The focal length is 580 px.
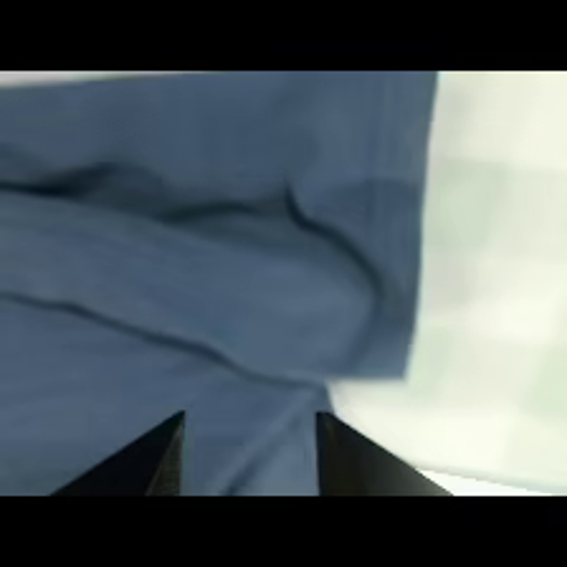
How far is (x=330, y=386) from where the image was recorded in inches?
11.51

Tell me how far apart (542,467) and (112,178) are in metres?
0.255

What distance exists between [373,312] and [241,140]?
9.9 cm

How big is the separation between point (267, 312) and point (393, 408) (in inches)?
3.21

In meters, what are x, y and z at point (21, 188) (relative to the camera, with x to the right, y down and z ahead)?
(-0.105, -0.060, 0.271)

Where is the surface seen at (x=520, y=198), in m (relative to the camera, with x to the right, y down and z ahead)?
(0.114, -0.049, 0.243)

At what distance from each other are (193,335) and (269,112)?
0.112m

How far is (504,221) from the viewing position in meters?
0.247

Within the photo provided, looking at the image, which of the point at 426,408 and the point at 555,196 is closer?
the point at 555,196

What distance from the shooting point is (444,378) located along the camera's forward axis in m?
0.282

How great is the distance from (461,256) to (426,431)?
94mm

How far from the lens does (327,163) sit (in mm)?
247

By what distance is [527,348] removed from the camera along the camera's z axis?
0.270 meters

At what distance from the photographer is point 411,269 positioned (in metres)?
0.262

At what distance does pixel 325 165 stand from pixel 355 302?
0.065m

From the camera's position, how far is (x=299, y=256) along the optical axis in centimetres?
26.6

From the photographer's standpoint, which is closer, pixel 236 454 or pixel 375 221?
pixel 375 221

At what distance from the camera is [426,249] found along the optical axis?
0.843ft

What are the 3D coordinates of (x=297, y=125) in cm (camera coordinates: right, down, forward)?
(2.1, -8.0, 24.3)

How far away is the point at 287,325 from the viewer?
0.281m
